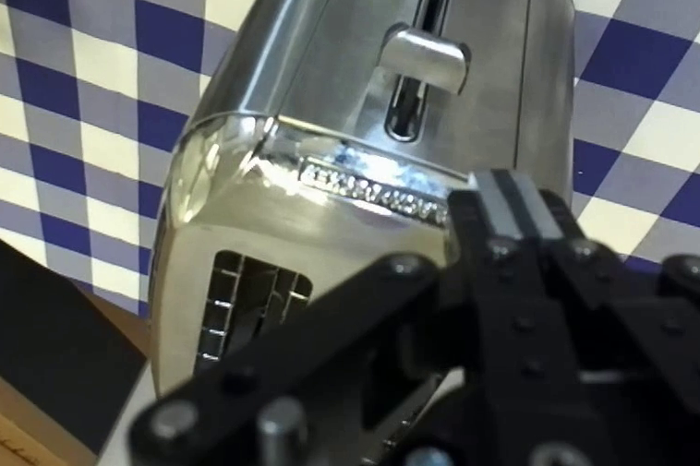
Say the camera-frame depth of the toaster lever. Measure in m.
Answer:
0.222
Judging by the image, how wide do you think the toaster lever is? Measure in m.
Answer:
0.015
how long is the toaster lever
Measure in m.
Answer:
0.029
